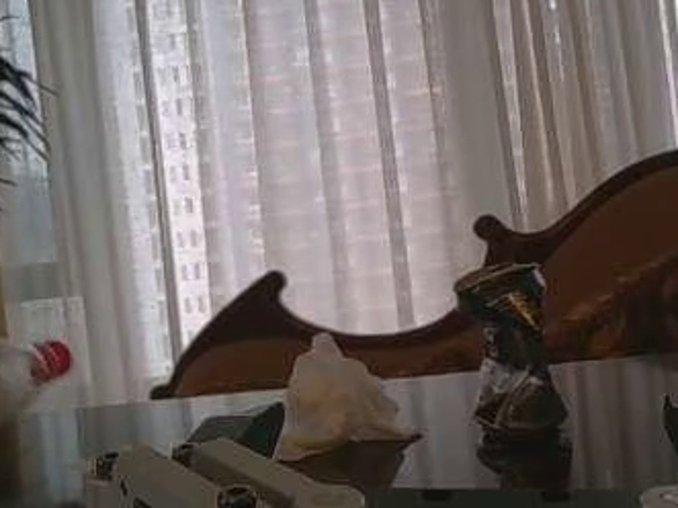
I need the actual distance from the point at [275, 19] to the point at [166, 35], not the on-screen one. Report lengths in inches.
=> Around 14.5 in, point to point.
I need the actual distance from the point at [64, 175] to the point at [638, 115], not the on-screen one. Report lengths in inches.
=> Around 74.3 in, point to point.
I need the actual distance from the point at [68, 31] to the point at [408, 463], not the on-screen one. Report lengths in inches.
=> Around 105.6 in, point to point.
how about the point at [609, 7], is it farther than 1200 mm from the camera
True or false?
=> true
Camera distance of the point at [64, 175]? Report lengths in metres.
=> 2.799 m, roughly.
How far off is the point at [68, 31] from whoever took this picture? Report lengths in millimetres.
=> About 2789 mm from the camera.
